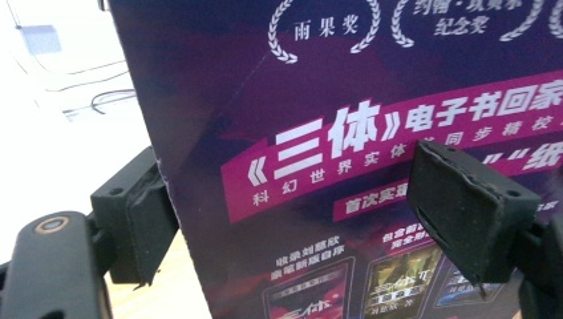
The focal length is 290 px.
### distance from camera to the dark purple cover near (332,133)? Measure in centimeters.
9.3

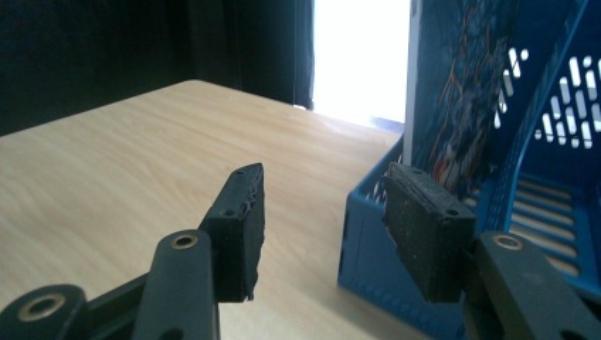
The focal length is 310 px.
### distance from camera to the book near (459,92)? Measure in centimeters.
24.4

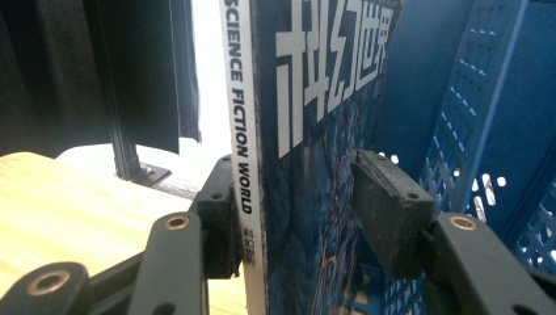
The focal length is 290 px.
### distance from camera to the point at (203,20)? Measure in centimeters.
164.0

